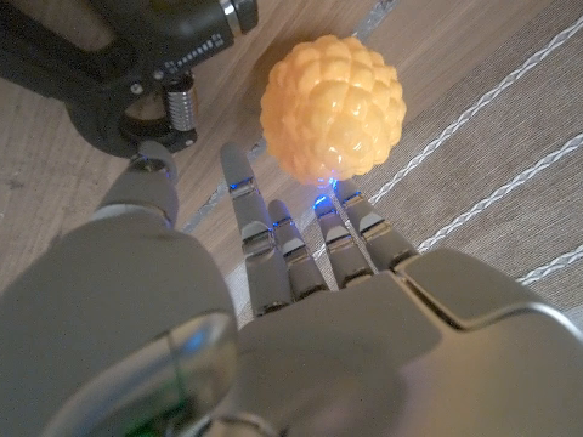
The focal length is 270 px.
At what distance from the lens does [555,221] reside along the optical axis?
321 mm

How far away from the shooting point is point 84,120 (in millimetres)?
136

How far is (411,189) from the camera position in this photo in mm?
419

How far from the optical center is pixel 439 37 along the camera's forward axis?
0.817 ft

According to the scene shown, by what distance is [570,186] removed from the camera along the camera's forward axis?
311mm

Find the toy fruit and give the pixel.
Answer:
(333, 107)

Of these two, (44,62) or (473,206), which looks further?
(473,206)

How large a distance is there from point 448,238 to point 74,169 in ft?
1.407

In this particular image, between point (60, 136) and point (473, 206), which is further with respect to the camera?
point (473, 206)

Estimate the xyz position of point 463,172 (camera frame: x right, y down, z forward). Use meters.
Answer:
(0.247, -0.060, 0.375)

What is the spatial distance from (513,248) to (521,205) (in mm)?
53

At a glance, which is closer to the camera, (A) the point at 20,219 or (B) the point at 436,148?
(A) the point at 20,219

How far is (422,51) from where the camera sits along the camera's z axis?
0.842 ft

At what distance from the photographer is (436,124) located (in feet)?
1.285

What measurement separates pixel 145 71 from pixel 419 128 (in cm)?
39.0

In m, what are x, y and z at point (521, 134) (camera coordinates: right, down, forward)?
(0.298, -0.100, 0.335)

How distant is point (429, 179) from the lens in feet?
1.319

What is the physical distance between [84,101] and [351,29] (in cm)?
16.1
